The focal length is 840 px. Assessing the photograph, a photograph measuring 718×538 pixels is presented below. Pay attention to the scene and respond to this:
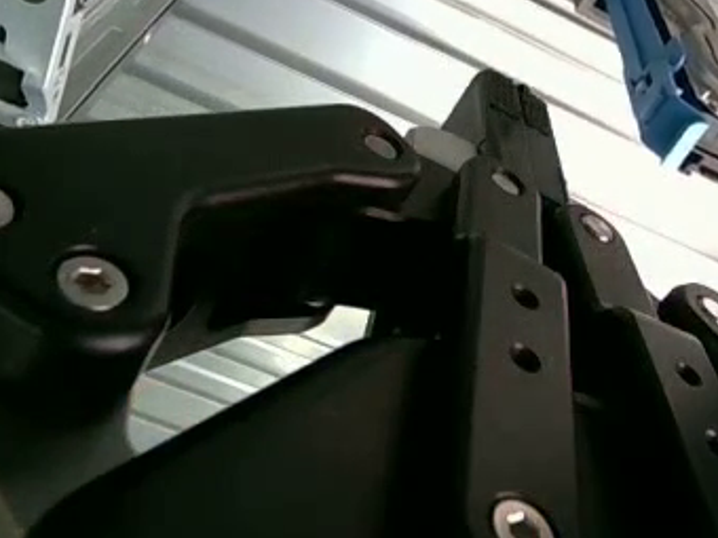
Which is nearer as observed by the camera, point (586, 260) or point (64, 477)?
point (64, 477)

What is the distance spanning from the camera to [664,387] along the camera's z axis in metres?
0.089

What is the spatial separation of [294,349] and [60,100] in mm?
293

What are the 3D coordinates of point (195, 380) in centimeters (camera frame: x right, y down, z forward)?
(-9.8, 6.6, 52.8)

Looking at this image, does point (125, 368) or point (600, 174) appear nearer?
point (125, 368)

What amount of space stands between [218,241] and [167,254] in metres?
0.015

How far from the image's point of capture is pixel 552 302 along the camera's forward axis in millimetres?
96

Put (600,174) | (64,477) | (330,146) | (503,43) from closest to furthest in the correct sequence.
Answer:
(64,477), (330,146), (503,43), (600,174)

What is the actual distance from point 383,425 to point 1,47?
16.7cm

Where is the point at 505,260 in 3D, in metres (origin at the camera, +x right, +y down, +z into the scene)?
(0.018, -0.001, 0.099)

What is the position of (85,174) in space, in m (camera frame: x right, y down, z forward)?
(-0.027, -0.010, 0.086)

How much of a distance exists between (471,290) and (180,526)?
0.041 meters

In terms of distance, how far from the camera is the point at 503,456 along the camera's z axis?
7.2 centimetres

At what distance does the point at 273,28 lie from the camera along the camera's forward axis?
0.377m

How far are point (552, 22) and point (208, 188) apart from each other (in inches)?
11.77

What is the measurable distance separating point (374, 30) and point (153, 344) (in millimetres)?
316

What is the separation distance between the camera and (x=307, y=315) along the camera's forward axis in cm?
11.1

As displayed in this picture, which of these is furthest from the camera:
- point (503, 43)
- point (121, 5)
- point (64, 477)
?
point (503, 43)

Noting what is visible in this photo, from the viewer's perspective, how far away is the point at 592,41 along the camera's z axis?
0.357 m

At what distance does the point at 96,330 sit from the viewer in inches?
2.84

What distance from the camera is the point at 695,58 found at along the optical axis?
0.745 ft

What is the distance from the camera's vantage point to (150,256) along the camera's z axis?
3.17 inches
